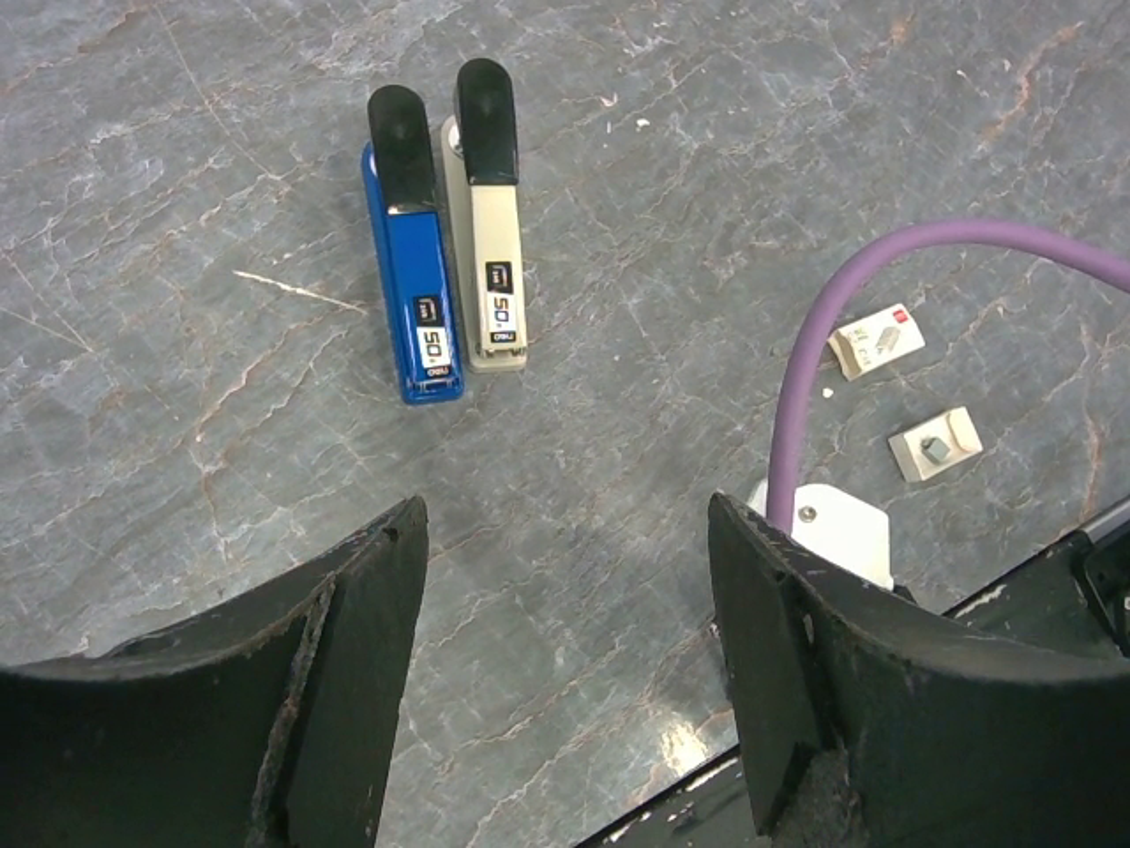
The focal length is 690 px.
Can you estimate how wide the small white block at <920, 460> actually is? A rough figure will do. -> 3 cm
